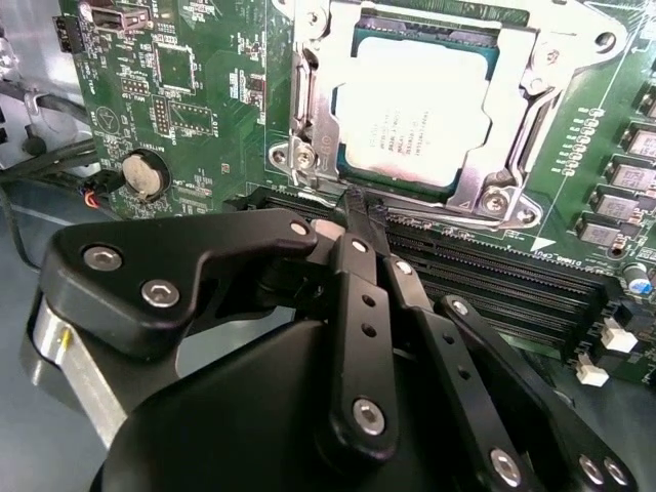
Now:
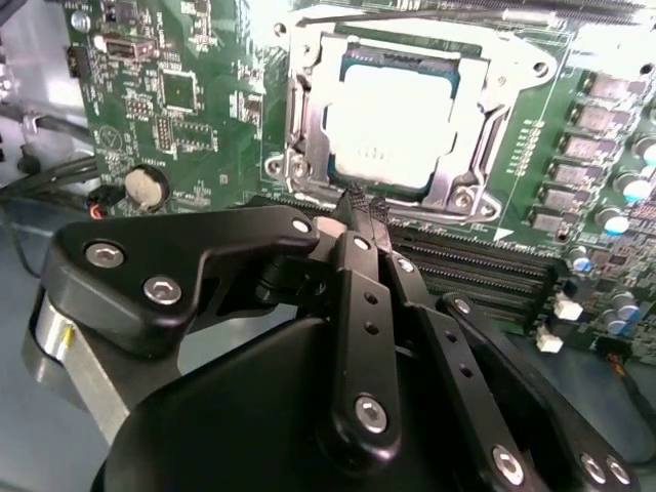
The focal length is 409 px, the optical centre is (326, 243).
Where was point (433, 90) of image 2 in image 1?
[463, 69]
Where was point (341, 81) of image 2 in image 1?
[354, 57]
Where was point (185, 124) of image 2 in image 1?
[183, 106]
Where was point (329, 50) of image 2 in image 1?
[339, 19]
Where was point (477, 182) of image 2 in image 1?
[514, 182]
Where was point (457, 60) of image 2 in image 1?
[497, 31]
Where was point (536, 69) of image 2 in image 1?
[599, 41]
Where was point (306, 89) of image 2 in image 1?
[313, 66]
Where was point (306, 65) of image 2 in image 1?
[314, 37]
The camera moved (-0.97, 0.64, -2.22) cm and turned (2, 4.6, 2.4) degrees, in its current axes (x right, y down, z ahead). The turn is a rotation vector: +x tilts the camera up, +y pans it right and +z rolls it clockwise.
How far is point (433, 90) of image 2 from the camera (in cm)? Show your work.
Match in image 1: (463, 69)
Lens distortion: small
Without the rotation = (463, 69) rotated by (-2, -4.6, -2.4) degrees = (419, 85)
Disparity in x = 419 - 433 = -14 px
Pixels from centre = 419 - 326 = 93 px
Depth = (focal length * move right - pixels from centre * move ahead) / disparity = (409 * (-0.97) - 93 * (-2.22)) / (-14) = (-396.73 - (-206.46)) / (-14) = -190.27 / (-14) = 13.6 cm
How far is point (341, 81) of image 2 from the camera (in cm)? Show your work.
Match in image 1: (354, 57)
Lens distortion: small
Without the rotation = (354, 57) rotated by (-2, -4.6, -2.4) degrees = (314, 74)
Disparity in x = 314 - 341 = -27 px
Pixels from centre = 314 - 326 = -12 px
Depth = (focal length * move right - pixels from centre * move ahead) / disparity = (409 * (-0.97) - (-12) * (-2.22)) / (-27) = (-396.73 - 26.64) / (-27) = -423.37 / (-27) = 15.7 cm
